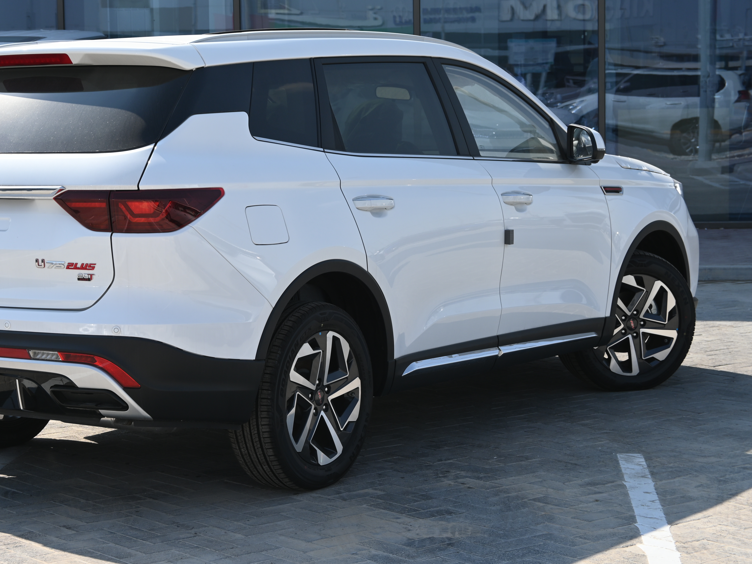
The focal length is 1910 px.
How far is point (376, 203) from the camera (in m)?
7.296
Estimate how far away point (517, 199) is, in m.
8.128
